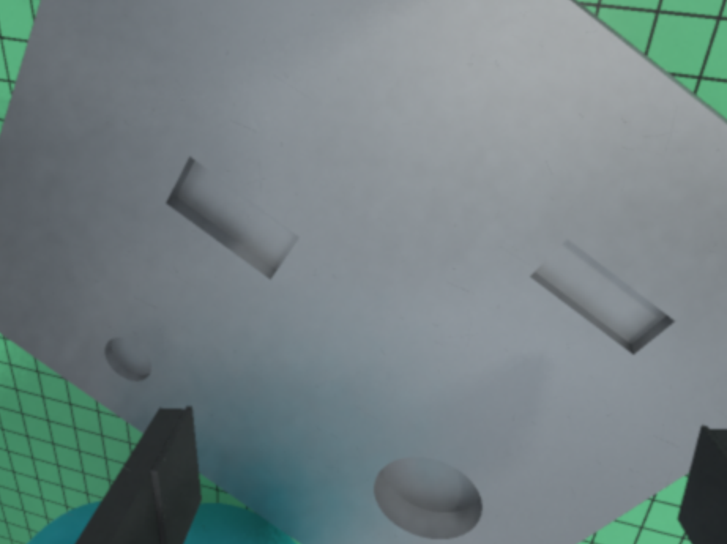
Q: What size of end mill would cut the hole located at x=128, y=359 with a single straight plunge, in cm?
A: Approximately 1.6 centimetres.
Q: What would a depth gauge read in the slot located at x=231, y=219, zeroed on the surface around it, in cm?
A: Approximately 0.5 centimetres.
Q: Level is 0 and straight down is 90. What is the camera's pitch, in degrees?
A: Approximately 59 deg.
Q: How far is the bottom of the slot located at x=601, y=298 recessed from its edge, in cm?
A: Approximately 0.5 centimetres.
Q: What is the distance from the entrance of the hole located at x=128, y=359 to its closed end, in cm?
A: Approximately 0.3 centimetres.
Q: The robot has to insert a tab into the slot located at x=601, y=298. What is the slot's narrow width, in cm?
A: Approximately 1.2 centimetres.
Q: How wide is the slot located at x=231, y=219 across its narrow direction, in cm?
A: Approximately 1.6 centimetres.
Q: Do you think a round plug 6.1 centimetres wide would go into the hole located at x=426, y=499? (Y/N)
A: N.
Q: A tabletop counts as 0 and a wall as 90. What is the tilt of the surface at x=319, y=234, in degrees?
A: Approximately 0 deg.
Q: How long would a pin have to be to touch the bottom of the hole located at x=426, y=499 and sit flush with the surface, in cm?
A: Approximately 1.0 centimetres.
